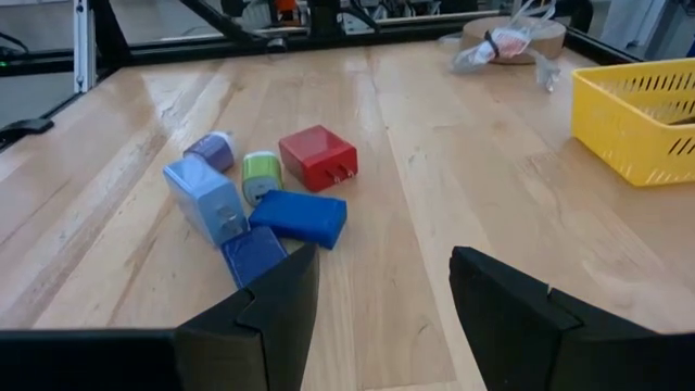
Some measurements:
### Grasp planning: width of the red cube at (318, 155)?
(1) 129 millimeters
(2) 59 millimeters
(2) 59 millimeters

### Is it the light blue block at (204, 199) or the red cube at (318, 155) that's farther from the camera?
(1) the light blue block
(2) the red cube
(2) the red cube

